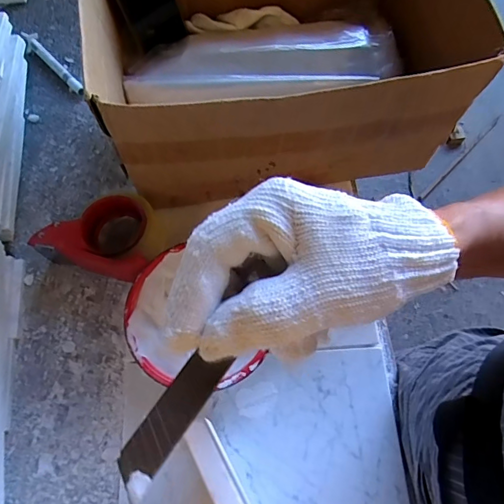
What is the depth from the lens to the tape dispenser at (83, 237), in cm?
50.7
